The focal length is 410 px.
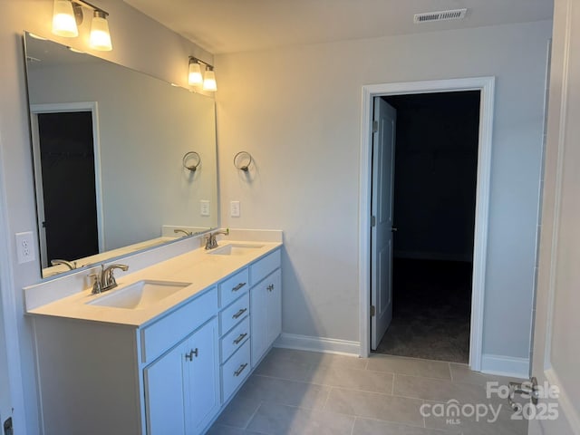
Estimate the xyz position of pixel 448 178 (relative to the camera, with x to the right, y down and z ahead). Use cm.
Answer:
(247, -60, 634)

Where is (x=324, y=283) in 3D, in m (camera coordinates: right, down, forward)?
(0.28, 0.54, 3.31)

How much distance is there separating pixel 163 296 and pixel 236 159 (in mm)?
1498

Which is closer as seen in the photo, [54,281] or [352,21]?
[54,281]

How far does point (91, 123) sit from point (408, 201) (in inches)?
210

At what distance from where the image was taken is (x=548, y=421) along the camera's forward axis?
0.95 meters

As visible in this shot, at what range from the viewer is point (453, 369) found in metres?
3.05

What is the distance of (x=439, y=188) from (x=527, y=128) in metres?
3.72

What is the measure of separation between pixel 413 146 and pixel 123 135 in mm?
5016

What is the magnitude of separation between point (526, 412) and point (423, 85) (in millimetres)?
2221

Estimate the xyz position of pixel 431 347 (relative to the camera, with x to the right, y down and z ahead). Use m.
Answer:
(1.19, 1.09, 3.42)

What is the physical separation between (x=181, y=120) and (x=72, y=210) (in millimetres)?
1182

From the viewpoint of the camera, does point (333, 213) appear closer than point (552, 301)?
No

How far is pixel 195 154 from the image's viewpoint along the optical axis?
311cm

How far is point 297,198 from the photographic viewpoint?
3.29 m

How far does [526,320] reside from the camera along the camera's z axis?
2904 mm

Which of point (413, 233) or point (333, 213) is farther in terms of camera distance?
point (413, 233)

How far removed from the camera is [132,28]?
2.40 m

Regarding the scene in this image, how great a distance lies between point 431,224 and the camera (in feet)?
21.4

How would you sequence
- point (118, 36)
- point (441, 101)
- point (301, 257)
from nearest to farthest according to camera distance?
1. point (118, 36)
2. point (301, 257)
3. point (441, 101)

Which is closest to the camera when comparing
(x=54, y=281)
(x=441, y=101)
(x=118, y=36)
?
(x=54, y=281)

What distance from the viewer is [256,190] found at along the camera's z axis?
3375 mm

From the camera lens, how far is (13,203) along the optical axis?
5.58ft
